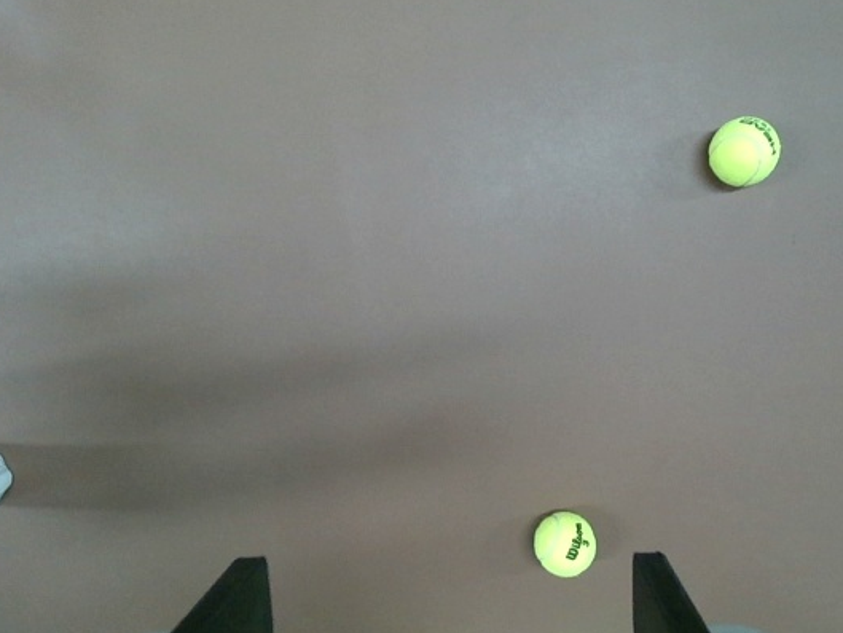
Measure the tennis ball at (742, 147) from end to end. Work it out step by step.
Real span ~ 6.6 cm
Edges: (729, 121), (759, 181)
Span in pixels = sqrt((759 - 729)**2 + (181 - 121)**2) = 67 px
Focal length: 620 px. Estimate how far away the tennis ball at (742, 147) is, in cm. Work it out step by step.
Distance = focal length * real span / span in pixels = 620 * 6.6 / 67 = 61.1 cm
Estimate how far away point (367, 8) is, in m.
0.619
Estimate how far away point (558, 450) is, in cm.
70.3
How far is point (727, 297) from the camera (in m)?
0.674
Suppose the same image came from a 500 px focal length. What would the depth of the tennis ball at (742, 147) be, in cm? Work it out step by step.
Distance = focal length * real span / span in pixels = 500 * 6.6 / 67 = 49.3 cm
